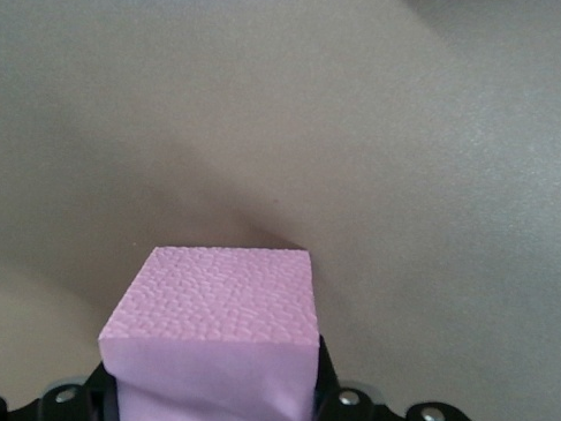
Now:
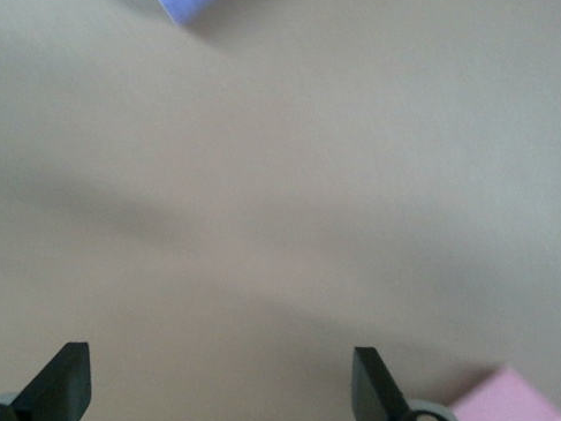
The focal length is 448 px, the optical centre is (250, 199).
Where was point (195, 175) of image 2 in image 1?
[325, 250]
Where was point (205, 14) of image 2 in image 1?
out of view
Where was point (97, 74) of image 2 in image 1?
[207, 37]
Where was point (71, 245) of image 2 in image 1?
[97, 301]
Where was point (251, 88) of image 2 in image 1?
[474, 130]
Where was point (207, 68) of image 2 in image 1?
[409, 76]
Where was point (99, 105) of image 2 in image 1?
[197, 93]
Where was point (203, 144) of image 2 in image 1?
[356, 204]
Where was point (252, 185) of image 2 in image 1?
[416, 288]
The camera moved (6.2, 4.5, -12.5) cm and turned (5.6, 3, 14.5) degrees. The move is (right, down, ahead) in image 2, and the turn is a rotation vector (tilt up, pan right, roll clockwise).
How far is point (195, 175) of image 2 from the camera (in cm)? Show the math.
Same point in image 1: (325, 250)
Lens distortion: small
Corrected for the turn = (325, 250) rotated by (-5.6, -3, -14.5) degrees = (318, 276)
Disparity in x = 318 − 195 = 123 px
Pixels from centre = 318 − 250 = 68 px
Depth = (focal length × move right − pixels from centre × move ahead) ÷ disparity = (448 × 6.2 − 68 × (-12.5)) ÷ 123 = (2777.6 − (-850)) ÷ 123 = 3627.6 ÷ 123 = 29.5 cm
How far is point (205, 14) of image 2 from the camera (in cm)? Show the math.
Same point in image 1: out of view, so can't triangulate
Depth ≈ 27.6 cm
